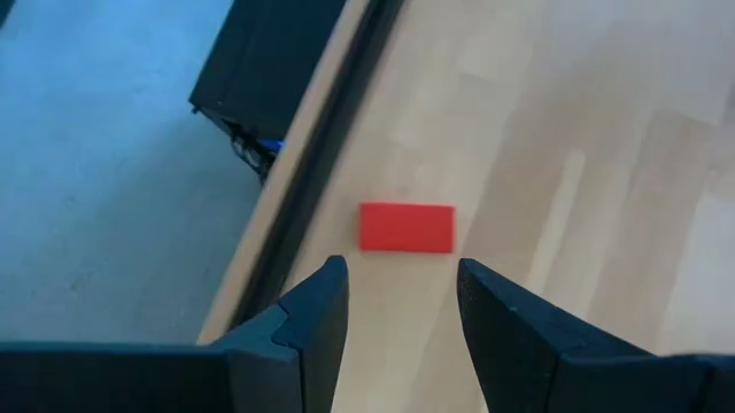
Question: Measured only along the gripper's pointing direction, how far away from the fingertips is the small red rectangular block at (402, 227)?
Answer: about 12.0cm

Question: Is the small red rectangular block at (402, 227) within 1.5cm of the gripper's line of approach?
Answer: nope

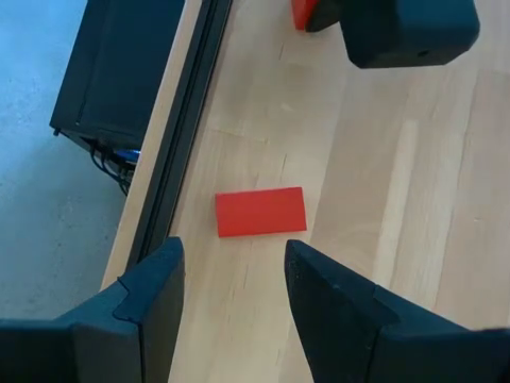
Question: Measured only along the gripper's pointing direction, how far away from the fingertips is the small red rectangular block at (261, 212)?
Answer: about 12.2cm

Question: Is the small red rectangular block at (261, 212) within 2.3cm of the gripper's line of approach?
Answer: nope

